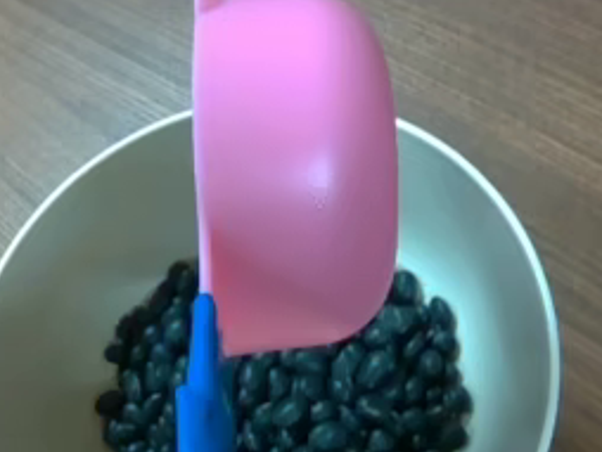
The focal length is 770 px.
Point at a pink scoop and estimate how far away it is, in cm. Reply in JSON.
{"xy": [297, 202], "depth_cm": 12.5}
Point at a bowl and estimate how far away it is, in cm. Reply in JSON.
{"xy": [107, 233], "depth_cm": 26.5}
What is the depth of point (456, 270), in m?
0.23
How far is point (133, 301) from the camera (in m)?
0.28
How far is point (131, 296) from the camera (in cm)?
28.1
